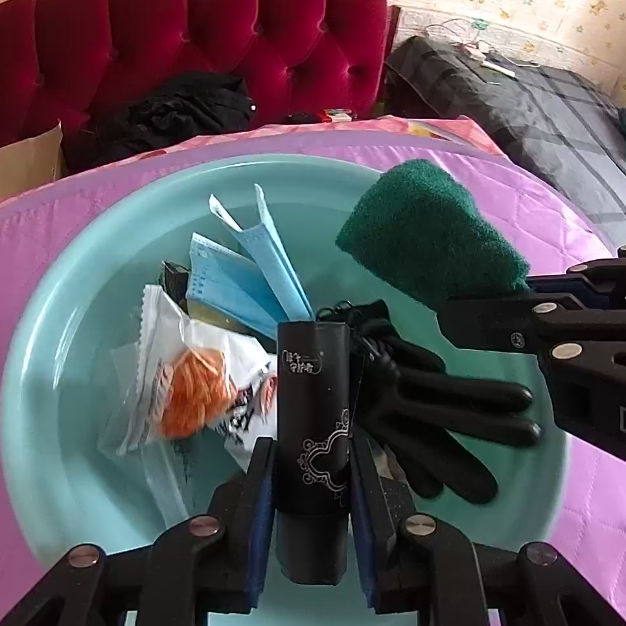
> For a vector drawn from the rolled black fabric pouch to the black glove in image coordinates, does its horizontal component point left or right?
right
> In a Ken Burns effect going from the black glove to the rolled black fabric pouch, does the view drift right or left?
left
